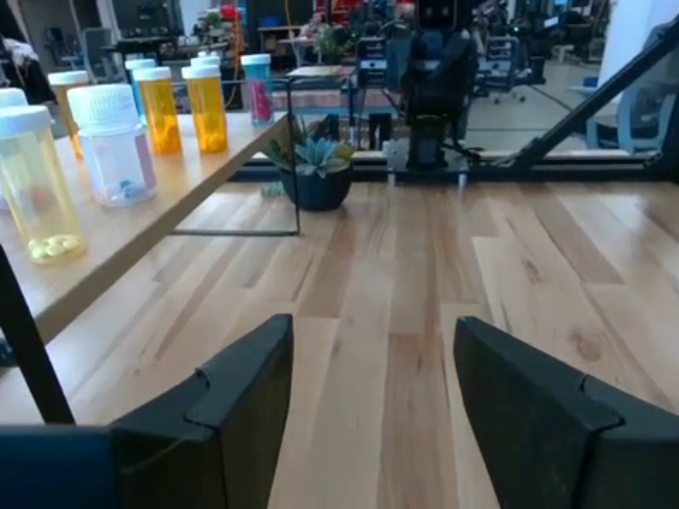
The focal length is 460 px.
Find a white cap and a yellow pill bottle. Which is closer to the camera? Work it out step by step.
White cap: pixel (9, 120), depth: about 16.6 cm
Yellow pill bottle: pixel (201, 75), depth: about 32.5 cm
Comparison: 16.6 < 32.5
Answer: white cap
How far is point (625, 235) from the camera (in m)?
0.525
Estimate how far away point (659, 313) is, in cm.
38.8
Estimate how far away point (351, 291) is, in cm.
44.1
